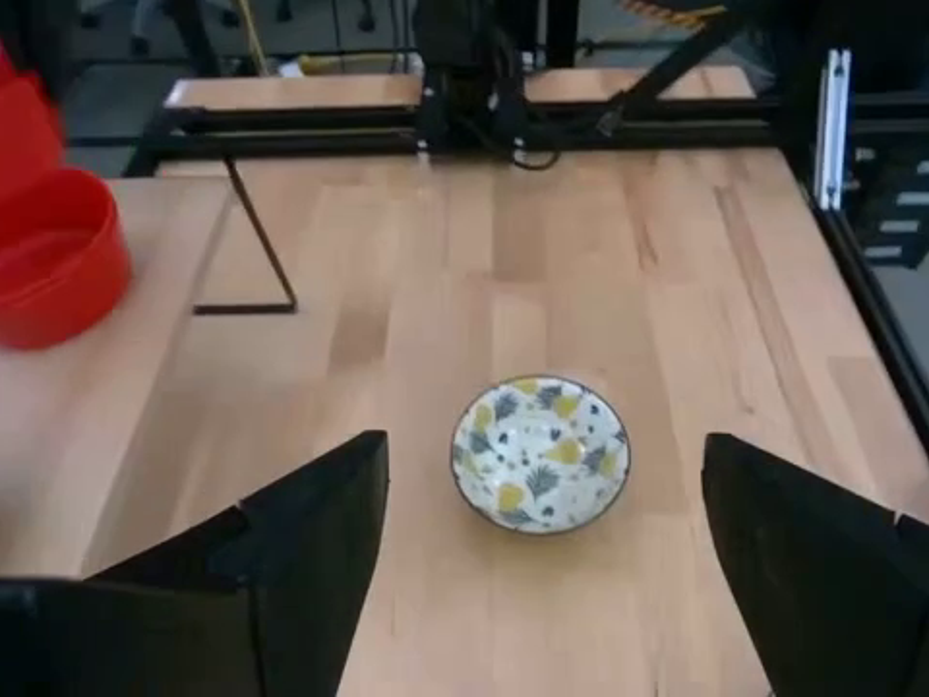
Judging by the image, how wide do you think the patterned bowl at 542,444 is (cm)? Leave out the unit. 11.9
